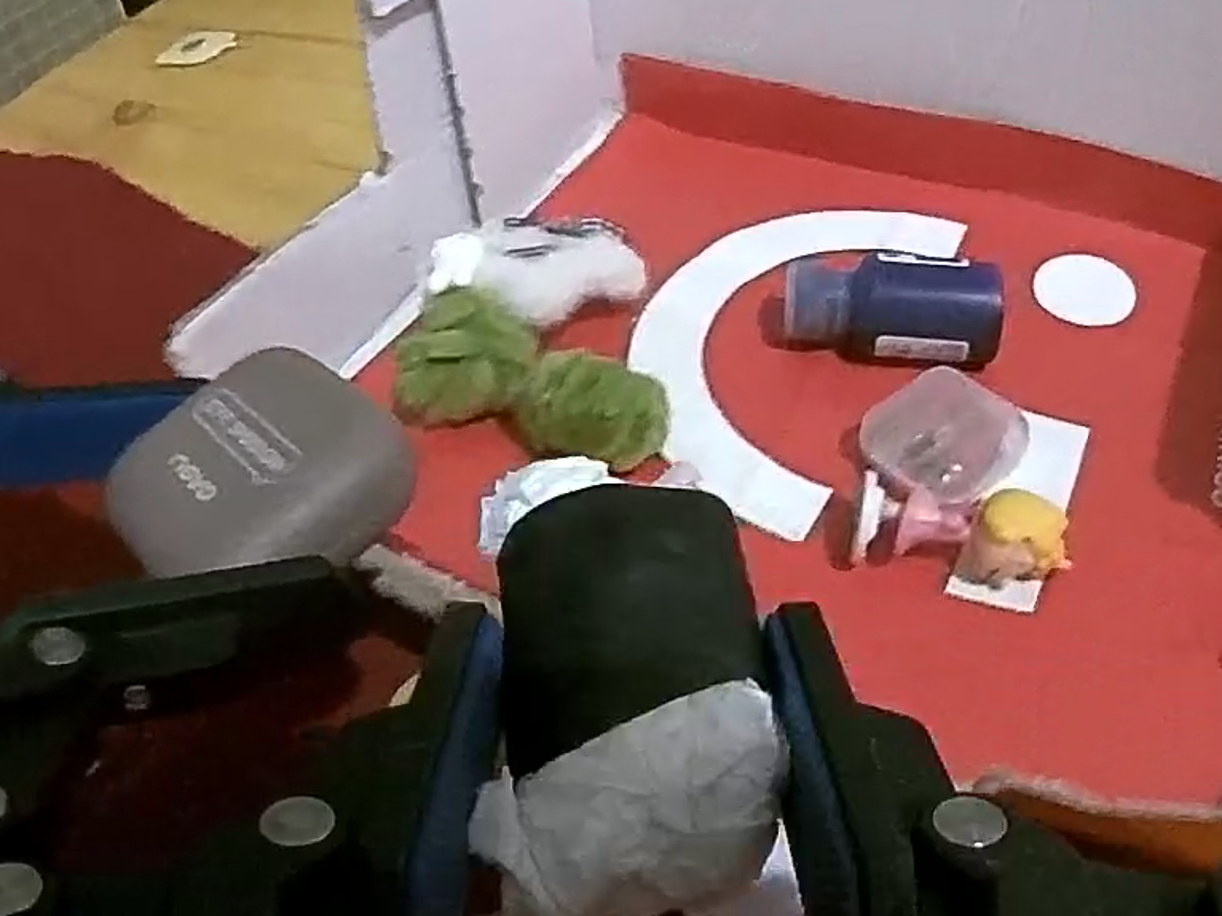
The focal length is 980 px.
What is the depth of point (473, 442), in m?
0.23
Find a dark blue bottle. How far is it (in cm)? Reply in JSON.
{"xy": [884, 310], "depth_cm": 23.2}
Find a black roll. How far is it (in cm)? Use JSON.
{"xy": [627, 599], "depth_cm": 10.4}
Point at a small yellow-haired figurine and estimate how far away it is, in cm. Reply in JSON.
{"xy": [1017, 541], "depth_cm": 17.9}
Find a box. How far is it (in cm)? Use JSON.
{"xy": [697, 43], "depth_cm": 30.9}
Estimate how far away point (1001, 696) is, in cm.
17.0
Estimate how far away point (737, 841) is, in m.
0.09
